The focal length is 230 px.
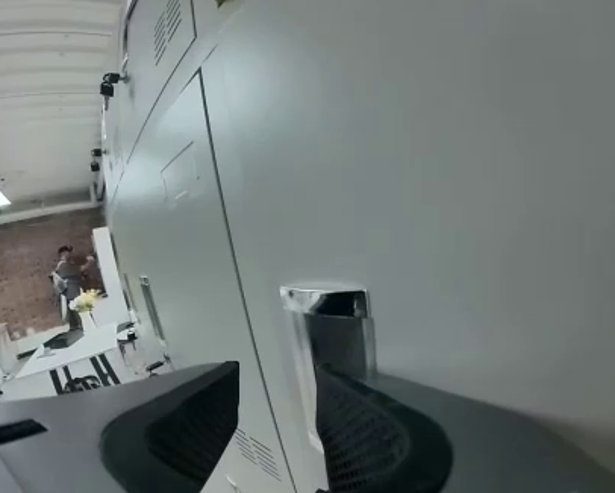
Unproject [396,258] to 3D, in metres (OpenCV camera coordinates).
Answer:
(0.029, 0.004, 0.075)

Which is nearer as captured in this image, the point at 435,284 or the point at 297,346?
the point at 435,284

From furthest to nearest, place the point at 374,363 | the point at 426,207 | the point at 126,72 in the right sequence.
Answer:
the point at 126,72 → the point at 374,363 → the point at 426,207

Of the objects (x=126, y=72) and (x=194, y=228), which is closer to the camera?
(x=194, y=228)

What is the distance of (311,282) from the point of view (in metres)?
0.099

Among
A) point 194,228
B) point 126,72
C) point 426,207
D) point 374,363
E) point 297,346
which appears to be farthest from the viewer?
point 126,72

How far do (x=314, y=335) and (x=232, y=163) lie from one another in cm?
9.9

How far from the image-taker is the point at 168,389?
5.6 cm

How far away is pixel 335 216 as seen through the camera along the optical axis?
0.085 meters

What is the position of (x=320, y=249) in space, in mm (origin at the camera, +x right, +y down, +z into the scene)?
(5, 1, 93)

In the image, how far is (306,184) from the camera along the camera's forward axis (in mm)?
90

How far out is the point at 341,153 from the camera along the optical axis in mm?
79

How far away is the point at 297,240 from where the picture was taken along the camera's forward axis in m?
0.099

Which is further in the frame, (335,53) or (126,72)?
(126,72)

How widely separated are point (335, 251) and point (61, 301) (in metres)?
5.956

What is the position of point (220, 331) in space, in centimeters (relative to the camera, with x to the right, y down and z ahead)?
(-6.8, 6.8, 16.6)

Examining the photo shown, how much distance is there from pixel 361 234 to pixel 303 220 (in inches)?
1.01

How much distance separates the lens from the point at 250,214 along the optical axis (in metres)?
0.115

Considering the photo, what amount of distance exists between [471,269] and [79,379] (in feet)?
8.169

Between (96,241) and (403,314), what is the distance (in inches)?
175.82

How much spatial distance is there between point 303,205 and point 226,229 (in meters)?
0.062

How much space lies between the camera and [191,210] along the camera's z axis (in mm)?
156

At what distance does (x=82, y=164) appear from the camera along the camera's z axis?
2498 mm
